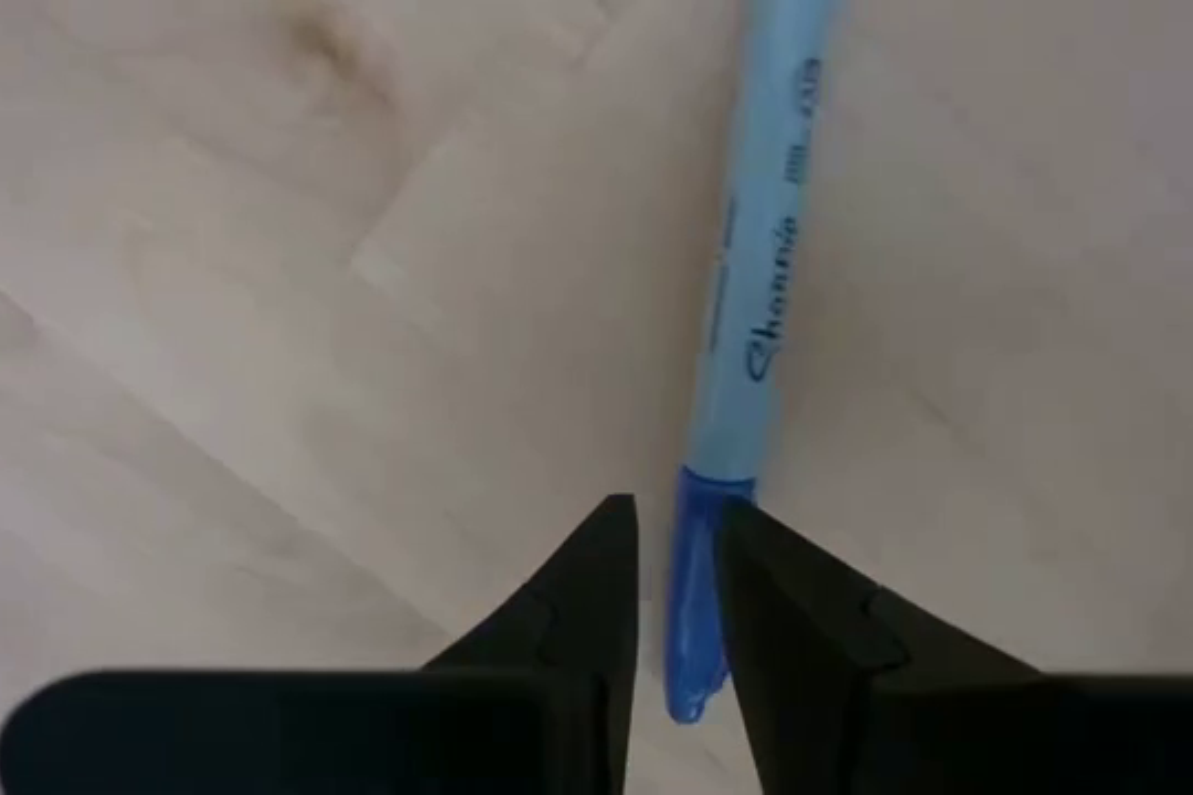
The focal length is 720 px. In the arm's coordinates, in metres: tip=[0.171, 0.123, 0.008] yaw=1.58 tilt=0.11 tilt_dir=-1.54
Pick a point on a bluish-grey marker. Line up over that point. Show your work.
Bluish-grey marker: at (743, 363)
Where the gripper would land: (672, 488)
Offset right in the picture ≈ 0.009 m
Offset up in the picture ≈ 0.023 m
Picture right, in the arm's axes = (cos(yaw), sin(yaw)) = (cos(1.58), sin(1.58)) = (-0.009, 1.000)
Picture up, in the arm's axes = (-sin(yaw), cos(yaw)) = (-1.000, -0.009)
Move = offset right × picture right + offset up × picture up = 0.009 × (-0.009, 1.000) + 0.023 × (-1.000, -0.009) = (-0.023, 0.009) m
Goal = tip + move = (0.171, 0.123) + (-0.023, 0.009) = (0.148, 0.132) m
Length of the move = √((-0.023)² + 0.009²) = 0.025 m
Lined up before moving (within 0.02 m)? 0.025 ≥ 0.02, so no
